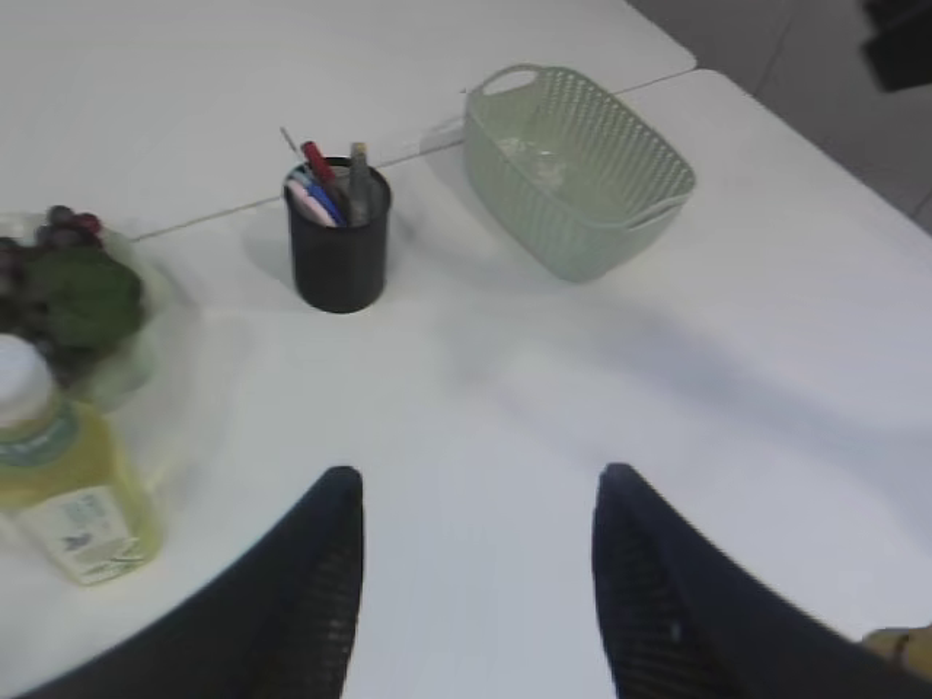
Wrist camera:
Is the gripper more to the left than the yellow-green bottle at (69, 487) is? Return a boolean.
False
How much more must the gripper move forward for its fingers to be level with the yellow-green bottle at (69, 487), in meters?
0.209 m
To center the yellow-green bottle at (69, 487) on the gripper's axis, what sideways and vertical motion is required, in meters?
0.204 m left; 0.135 m down
